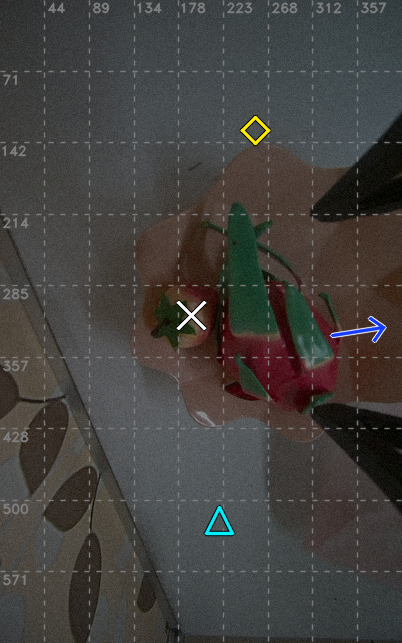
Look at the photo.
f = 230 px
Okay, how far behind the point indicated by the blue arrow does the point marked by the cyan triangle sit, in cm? approximately 16 centimeters
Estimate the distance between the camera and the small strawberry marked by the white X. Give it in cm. approximately 18 centimeters
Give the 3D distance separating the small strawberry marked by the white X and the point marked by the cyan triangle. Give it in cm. approximately 40 centimeters
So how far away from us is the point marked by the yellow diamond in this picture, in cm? approximately 20 centimeters
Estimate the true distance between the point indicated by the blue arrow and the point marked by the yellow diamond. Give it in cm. approximately 21 centimeters
